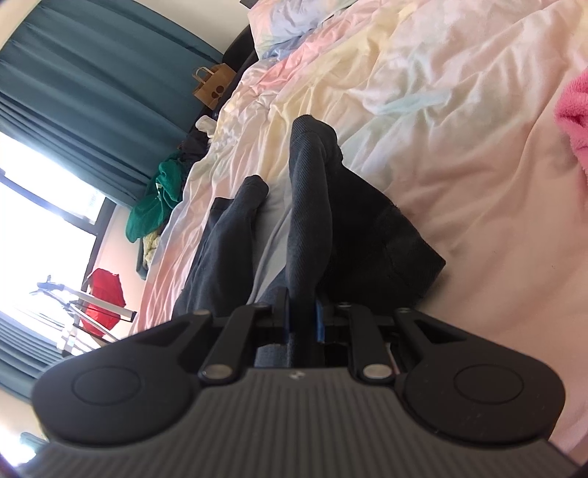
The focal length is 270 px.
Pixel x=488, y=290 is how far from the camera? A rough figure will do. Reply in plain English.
Along the camera's viewing axis, pixel x=488, y=290 is 5 inches out.
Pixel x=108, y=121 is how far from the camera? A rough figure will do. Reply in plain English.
Along the camera's viewing axis, pixel x=108, y=121 is 53 inches out.
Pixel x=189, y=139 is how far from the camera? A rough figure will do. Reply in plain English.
Along the camera's viewing axis, pixel x=189, y=139 is 53 inches out.
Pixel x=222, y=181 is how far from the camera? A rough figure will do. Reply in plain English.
Along the camera's viewing axis, pixel x=222, y=181 is 22 inches out.
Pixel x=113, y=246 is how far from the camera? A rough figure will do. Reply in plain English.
Along the camera's viewing axis, pixel x=113, y=246 is 63 inches out.
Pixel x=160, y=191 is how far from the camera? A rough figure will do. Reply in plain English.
Along the camera's viewing axis, pixel x=160, y=191 is 53 inches out.
